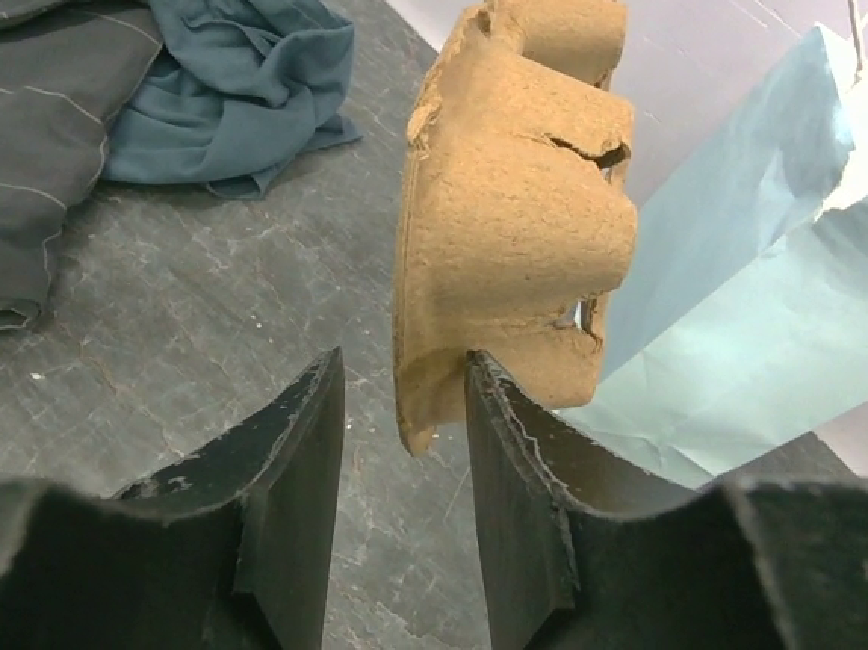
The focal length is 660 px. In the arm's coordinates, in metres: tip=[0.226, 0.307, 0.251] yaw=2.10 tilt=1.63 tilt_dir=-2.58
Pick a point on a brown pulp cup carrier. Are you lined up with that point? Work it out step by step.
Brown pulp cup carrier: at (519, 215)
Going straight down, the gripper lands at: (404, 362)
Gap right in the image ≈ 0.006 m
Gap up in the image ≈ 0.008 m
Image right, in the arm's axes = (cos(yaw), sin(yaw)) = (cos(2.10), sin(2.10)) = (-0.505, 0.863)
Image up, in the arm's axes = (-sin(yaw), cos(yaw)) = (-0.863, -0.505)
Move = gap right * image right + gap up * image up = 0.006 * (-0.505, 0.863) + 0.008 * (-0.863, -0.505) = (-0.010, 0.001) m
New position = tip + move = (0.226, 0.307) + (-0.010, 0.001) = (0.216, 0.308) m
Length of the move = sqrt((-0.010)^2 + 0.001^2) = 0.010 m
Lined up (within 0.02 m)? 0.010 < 0.02, so yes
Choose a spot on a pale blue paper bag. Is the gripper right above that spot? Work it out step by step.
Pale blue paper bag: at (794, 301)
Going straight down, the gripper lands at: (404, 362)
Gap right in the image ≈ 0.245 m
Gap up in the image ≈ 0.143 m
Image right, in the arm's axes = (cos(yaw), sin(yaw)) = (cos(2.10), sin(2.10)) = (-0.505, 0.863)
Image up, in the arm's axes = (-sin(yaw), cos(yaw)) = (-0.863, -0.505)
Move = gap right * image right + gap up * image up = 0.245 * (-0.505, 0.863) + 0.143 * (-0.863, -0.505) = (-0.247, 0.139) m
New position = tip + move = (0.226, 0.307) + (-0.247, 0.139) = (-0.021, 0.446) m
Length of the move = sqrt((-0.247)^2 + 0.139^2) = 0.283 m
Lined up (within 0.02 m)? 0.283 >= 0.02, so no
